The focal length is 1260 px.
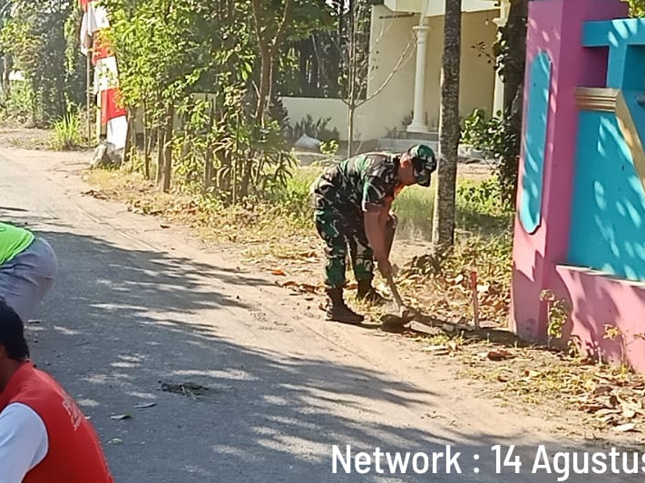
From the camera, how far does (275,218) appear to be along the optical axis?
13.5 m

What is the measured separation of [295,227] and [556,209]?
533 cm

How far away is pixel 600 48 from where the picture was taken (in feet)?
25.3

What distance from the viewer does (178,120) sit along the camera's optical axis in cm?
1625

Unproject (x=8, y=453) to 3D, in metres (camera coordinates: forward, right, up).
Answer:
(3.68, -0.93, -0.63)

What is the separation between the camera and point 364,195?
334 inches

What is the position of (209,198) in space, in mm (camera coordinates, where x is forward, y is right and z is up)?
(14778, -1334, 512)

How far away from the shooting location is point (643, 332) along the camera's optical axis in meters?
7.06

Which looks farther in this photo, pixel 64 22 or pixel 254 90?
pixel 64 22

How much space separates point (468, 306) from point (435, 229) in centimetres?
131

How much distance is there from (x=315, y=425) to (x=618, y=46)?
9.61 ft

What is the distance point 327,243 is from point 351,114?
5.81 metres

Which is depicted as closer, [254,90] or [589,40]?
[589,40]

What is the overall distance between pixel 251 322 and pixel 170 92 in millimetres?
7344

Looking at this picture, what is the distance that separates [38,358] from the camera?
7302mm

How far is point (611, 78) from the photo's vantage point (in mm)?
7461

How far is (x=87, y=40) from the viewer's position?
78.9 ft

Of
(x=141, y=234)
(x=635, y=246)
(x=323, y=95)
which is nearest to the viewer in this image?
(x=635, y=246)

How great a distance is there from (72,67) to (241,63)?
16.9 m

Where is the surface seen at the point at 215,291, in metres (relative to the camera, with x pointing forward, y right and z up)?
(9.87, -0.84, -0.39)

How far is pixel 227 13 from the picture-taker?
48.2 ft

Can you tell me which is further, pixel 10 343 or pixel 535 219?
pixel 535 219

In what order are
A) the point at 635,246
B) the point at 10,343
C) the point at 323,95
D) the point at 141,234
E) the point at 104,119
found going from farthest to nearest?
the point at 323,95
the point at 104,119
the point at 141,234
the point at 635,246
the point at 10,343
